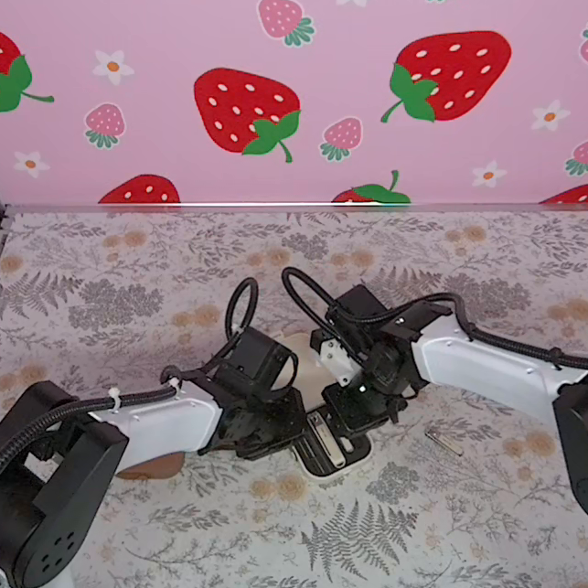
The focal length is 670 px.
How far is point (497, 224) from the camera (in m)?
1.21
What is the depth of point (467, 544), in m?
0.85
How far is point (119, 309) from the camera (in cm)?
109.0
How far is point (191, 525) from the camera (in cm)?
87.0
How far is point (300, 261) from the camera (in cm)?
116.3
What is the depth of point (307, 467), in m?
0.90
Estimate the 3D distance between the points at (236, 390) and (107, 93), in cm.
57.8
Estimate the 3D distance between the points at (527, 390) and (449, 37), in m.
0.64
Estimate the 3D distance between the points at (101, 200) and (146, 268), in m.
0.21
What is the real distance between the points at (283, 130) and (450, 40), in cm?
30.2
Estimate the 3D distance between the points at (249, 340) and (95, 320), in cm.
40.7
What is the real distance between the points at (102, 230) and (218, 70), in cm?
36.2
